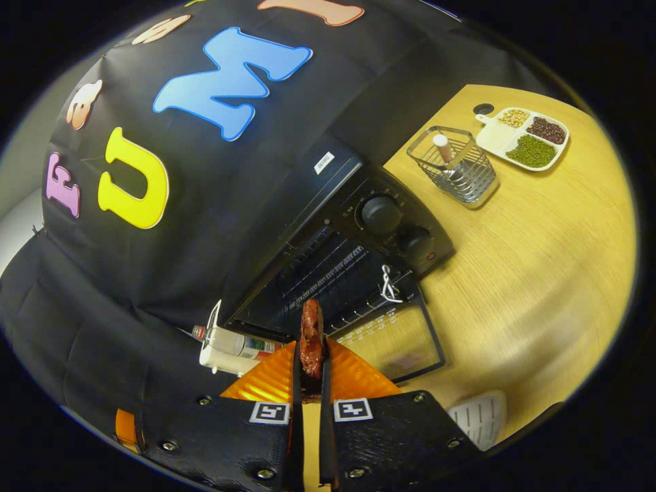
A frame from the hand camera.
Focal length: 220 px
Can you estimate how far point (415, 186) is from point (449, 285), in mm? About 229 mm, straight-line.
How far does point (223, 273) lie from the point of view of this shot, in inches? About 27.1 in from the camera.
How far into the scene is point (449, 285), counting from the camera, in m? 0.243 m or so.
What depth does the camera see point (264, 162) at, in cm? 47.4 cm from the camera.
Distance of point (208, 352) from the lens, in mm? Estimated at 413 mm.
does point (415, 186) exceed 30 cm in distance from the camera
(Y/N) Y
